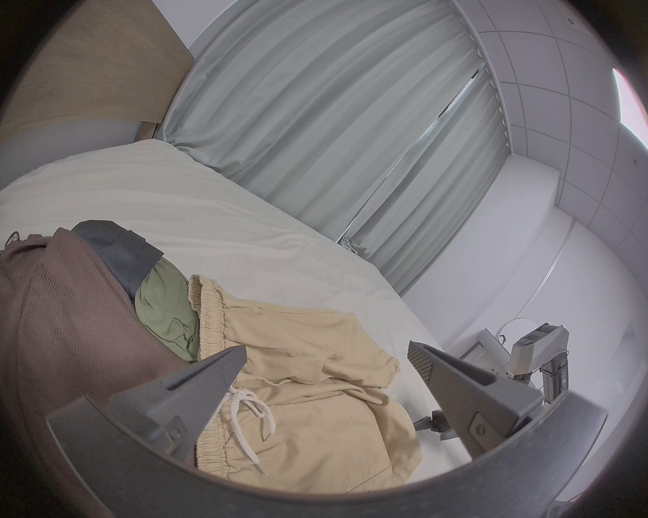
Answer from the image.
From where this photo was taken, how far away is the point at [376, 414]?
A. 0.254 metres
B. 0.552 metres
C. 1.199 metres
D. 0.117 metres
A. 0.254 metres
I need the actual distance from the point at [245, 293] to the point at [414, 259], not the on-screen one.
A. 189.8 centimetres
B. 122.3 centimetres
A. 189.8 centimetres
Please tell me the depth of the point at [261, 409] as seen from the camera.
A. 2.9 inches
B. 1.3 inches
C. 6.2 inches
C. 6.2 inches
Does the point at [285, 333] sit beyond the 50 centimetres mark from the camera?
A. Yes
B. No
B. No
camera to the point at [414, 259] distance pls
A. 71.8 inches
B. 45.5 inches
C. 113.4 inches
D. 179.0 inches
A. 71.8 inches
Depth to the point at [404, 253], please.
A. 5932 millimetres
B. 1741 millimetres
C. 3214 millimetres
B. 1741 millimetres
